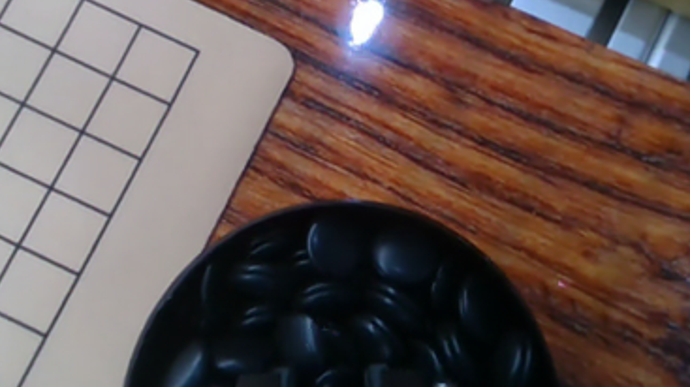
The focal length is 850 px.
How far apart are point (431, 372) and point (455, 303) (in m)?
0.022

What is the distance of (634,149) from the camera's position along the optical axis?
1.028ft

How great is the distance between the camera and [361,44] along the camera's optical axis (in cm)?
31.6

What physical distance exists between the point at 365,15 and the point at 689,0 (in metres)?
0.118

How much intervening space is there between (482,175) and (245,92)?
0.092m

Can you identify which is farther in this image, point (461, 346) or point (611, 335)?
point (611, 335)

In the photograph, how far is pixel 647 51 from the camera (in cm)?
32.2

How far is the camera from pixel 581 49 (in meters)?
0.318

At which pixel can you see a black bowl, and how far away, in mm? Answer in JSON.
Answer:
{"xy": [493, 310], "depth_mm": 258}

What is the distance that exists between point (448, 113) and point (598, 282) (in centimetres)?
8.1

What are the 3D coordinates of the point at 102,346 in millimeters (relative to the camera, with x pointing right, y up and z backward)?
(-83, -52, -295)

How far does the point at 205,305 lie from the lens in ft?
0.841

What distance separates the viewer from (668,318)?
305 mm

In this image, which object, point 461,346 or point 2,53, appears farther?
point 2,53

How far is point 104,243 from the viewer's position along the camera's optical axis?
301 millimetres

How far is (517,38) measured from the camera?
1.044ft

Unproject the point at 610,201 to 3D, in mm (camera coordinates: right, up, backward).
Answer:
(97, -3, -310)

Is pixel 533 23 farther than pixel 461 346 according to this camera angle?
Yes
